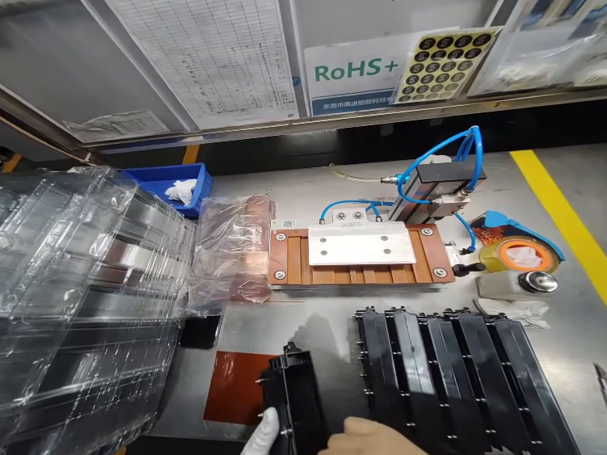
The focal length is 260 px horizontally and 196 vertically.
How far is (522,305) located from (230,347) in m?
0.527

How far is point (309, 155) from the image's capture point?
1737 mm

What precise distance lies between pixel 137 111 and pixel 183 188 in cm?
21.7

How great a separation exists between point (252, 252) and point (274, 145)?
54.25 inches

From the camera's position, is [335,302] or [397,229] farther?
[335,302]

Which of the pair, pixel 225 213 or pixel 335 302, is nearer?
pixel 335 302

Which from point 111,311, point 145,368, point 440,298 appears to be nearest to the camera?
point 111,311

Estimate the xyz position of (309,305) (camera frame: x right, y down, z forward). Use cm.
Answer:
(1.1, 20.7, 52.0)

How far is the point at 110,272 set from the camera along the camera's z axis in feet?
1.126

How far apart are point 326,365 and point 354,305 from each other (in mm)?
142

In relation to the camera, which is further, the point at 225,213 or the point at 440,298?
the point at 225,213

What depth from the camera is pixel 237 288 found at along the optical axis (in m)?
0.446

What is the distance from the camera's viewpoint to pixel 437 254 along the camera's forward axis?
44.2 cm

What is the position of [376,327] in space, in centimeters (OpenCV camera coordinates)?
(11.2, 20.4, 41.2)

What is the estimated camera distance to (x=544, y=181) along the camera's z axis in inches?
23.46

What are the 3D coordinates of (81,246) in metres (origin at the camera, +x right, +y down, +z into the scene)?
(-0.300, 0.034, 0.329)

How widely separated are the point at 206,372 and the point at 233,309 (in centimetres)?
14.7

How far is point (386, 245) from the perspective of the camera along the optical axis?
0.433 metres

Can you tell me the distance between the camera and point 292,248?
475mm

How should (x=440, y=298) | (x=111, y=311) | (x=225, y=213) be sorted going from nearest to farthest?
(x=111, y=311) < (x=440, y=298) < (x=225, y=213)

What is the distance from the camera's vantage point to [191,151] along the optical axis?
170.8cm

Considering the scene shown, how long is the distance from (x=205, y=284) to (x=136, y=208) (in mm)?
215

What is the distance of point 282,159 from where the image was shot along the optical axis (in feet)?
5.617
